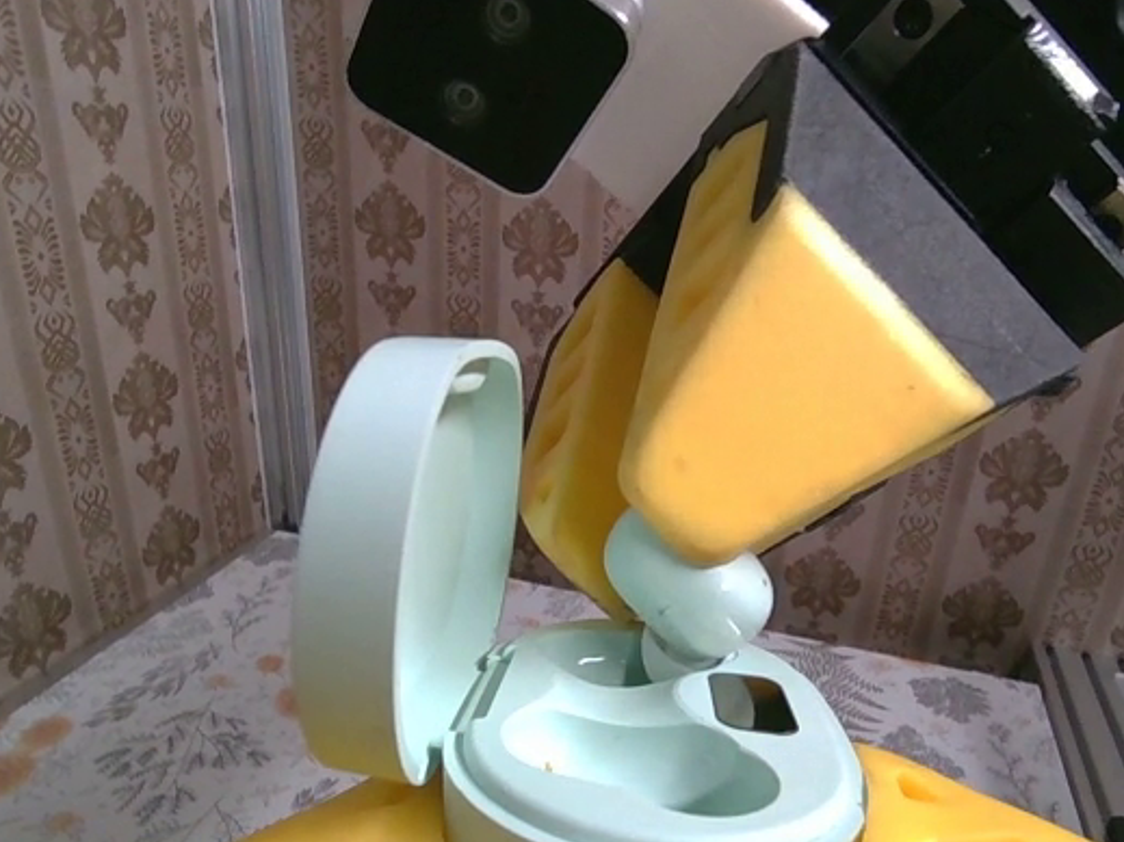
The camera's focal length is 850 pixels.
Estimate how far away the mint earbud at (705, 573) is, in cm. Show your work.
True size ≈ 1.6 cm
Endpoints: (627, 605), (749, 556)
Apparent size = √((749 − 627)² + (605 − 556)²) = 131 px
Depth = focal length × true size ÷ apparent size = 850 × 1.6 ÷ 131 = 10.4 cm
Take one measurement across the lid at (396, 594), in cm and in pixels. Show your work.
True size ≈ 4.0 cm
Endpoints: (368, 773), (438, 337)
Apparent size = √((438 − 368)² + (773 − 337)²) = 442 px
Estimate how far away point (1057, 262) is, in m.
0.13
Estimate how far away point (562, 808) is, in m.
0.07
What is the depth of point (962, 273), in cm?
10.6
